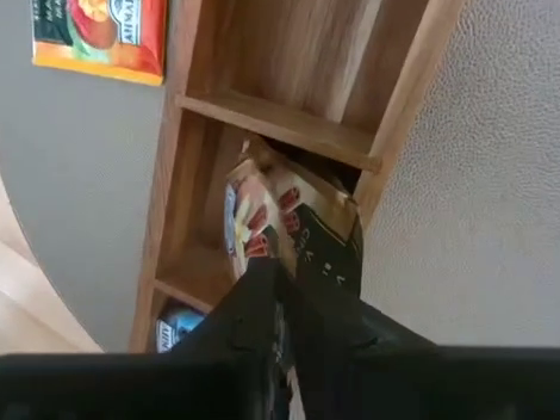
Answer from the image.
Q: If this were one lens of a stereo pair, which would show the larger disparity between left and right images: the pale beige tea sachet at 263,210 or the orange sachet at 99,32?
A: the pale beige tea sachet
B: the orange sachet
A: A
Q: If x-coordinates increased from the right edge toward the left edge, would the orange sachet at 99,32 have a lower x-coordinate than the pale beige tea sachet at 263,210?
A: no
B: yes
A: A
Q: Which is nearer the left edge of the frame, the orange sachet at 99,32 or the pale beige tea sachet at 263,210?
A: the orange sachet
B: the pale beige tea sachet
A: A
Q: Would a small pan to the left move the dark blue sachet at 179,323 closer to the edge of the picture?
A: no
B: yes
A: A
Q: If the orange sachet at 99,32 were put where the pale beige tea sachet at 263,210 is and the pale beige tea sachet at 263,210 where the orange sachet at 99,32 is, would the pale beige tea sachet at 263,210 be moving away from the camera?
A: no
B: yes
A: B
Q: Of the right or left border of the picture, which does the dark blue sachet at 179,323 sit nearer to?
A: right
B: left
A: B
